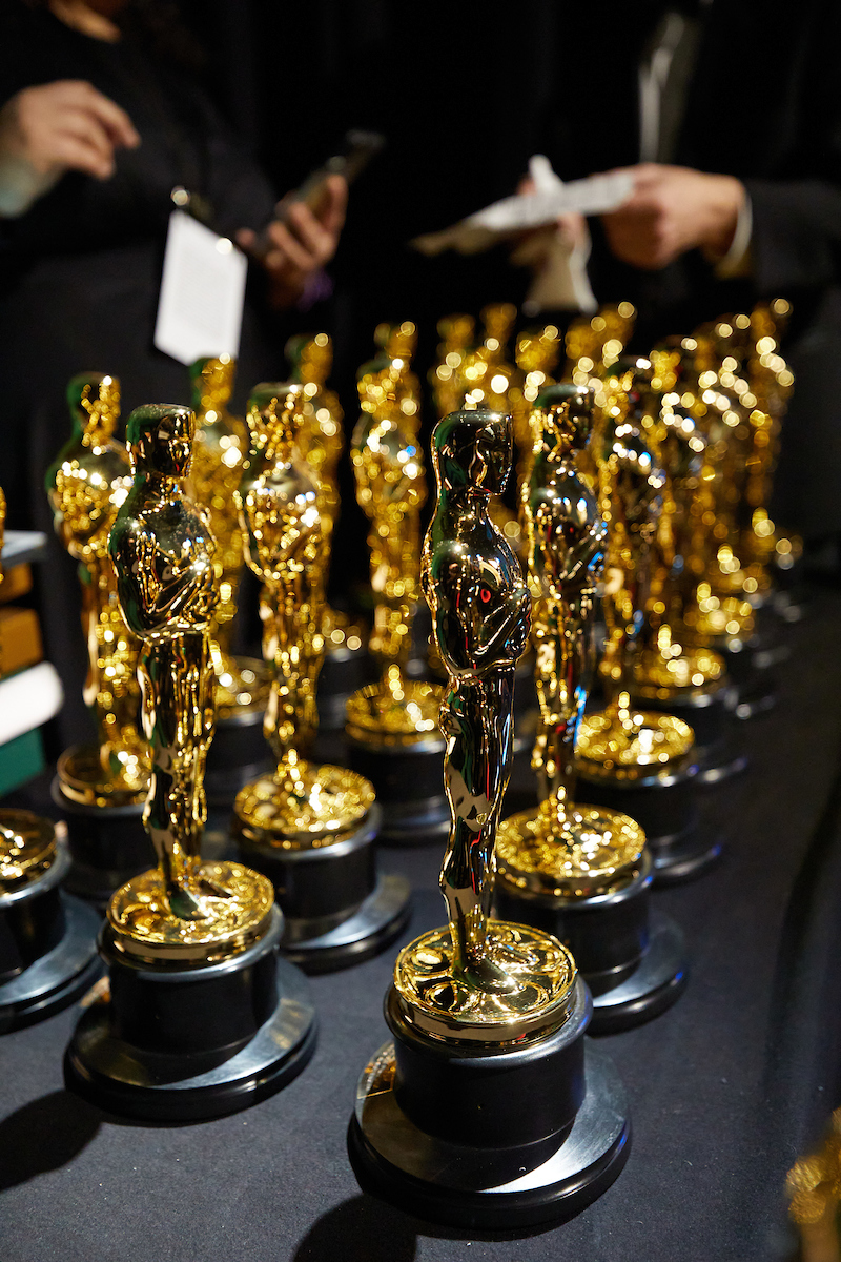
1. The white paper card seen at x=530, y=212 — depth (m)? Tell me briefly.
1.25 metres, roughly.
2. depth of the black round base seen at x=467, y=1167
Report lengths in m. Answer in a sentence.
Its depth is about 0.66 metres.
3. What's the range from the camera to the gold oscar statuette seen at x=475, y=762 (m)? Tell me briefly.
Somewhere near 0.66 metres.
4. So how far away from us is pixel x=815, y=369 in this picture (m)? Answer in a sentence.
The depth is 1.51 metres.
